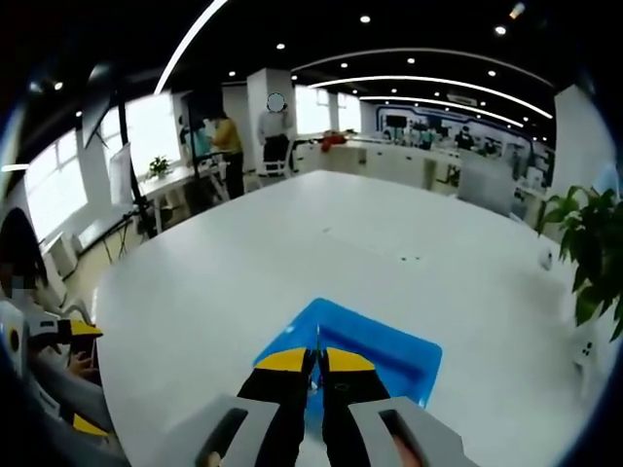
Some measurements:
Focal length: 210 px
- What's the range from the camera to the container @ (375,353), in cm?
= 22.5
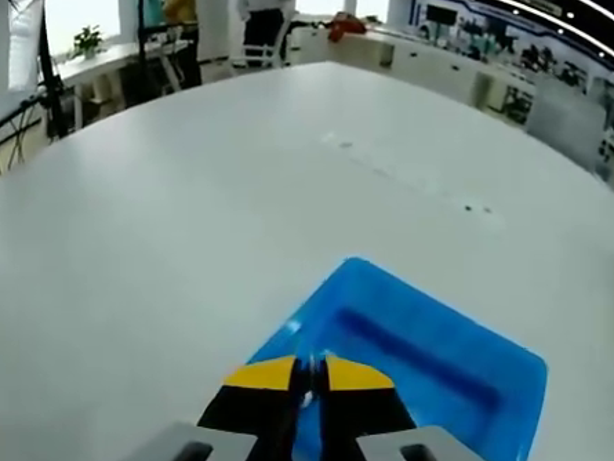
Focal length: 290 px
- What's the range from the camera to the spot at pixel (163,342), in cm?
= 19.0
